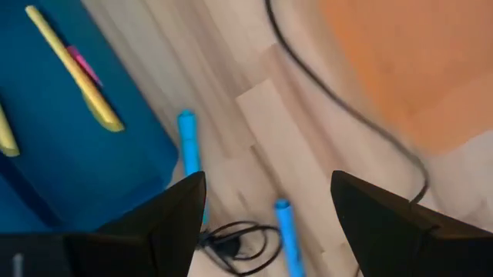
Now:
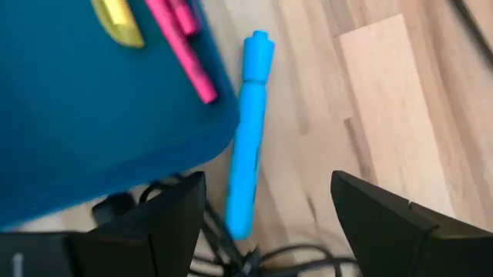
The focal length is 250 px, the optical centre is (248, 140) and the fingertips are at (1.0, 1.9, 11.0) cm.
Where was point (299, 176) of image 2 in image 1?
[230, 182]
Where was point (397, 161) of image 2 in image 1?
[289, 165]
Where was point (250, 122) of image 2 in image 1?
[191, 161]
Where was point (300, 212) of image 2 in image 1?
[235, 203]
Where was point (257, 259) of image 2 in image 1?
[209, 233]
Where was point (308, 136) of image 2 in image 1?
[231, 159]
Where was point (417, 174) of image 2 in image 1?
[304, 171]
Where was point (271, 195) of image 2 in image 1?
[216, 194]
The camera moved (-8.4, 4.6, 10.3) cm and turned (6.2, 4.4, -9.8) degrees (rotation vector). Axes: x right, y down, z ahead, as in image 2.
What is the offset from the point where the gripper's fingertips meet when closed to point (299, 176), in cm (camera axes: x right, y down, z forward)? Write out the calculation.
In image 1: (230, 182)
Lens distortion: small
Without the rotation = (230, 182) rotated by (-6.2, -4.4, 9.8) degrees = (200, 205)
Shift in x = 200 - 299 = -99 px
Pixels from centre = 200 - 248 = -48 px
Depth = (focal length * move right - pixels from centre * move ahead) / shift = (250 * (-8.4) - (-48) * 10.3) / (-99) = (-2100 - (-494.4)) / (-99) = -1605.6 / (-99) = 16.2 cm
Right of the camera = (x - centre x) * depth / focal length = (299 - 248) * 16.2 / 250 = 3.3 cm
Down from the camera = (y - centre y) * depth / focal length = (176 - 140) * 16.2 / 250 = 2.3 cm
From the fingertips = (right, down, depth) - fingertips = (3.3, 2.3, 16.2) - (1.0, 1.9, 11.0) = (2.3, 0.4, 5.2) cm
Would the fingertips close on that exact spot? no
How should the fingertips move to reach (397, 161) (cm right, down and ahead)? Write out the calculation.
In image 1: (289, 165)
Lens distortion: small
Without the rotation = (289, 165) rotated by (-6.2, -4.4, 9.8) degrees = (263, 197)
Shift in x = 263 - 397 = -134 px
Pixels from centre = 263 - 248 = 15 px
Depth = (focal length * move right - pixels from centre * move ahead) / shift = (250 * (-8.4) - 15 * 10.3) / (-134) = (-2100 - 154.5) / (-134) = -2254.5 / (-134) = 16.8 cm
Right of the camera = (x - centre x) * depth / focal length = (397 - 248) * 16.8 / 250 = 10.0 cm
Down from the camera = (y - centre y) * depth / focal length = (161 - 140) * 16.8 / 250 = 1.4 cm
From the fingertips = (right, down, depth) - fingertips = (10.0, 1.4, 16.8) - (1.0, 1.9, 11.0) = (9.0, -0.5, 5.8) cm
Would the fingertips close on that exact spot? no
